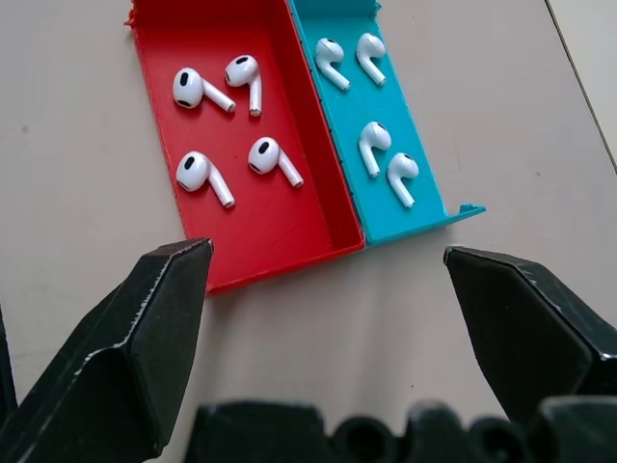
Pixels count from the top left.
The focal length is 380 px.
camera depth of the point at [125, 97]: 187 millimetres
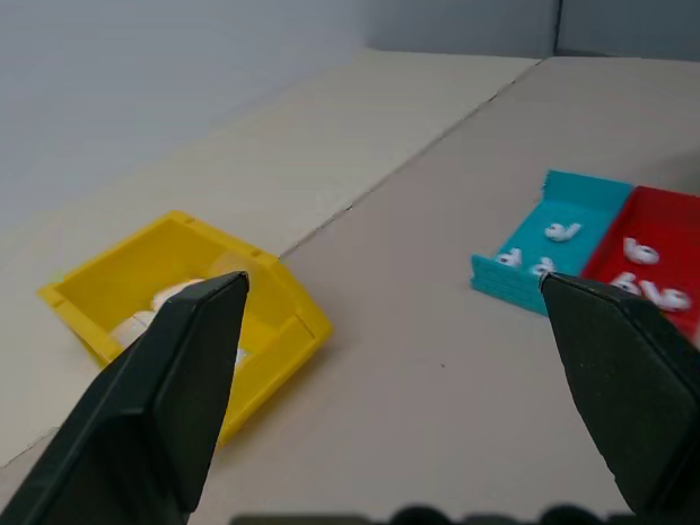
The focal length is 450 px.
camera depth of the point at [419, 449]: 248 millimetres
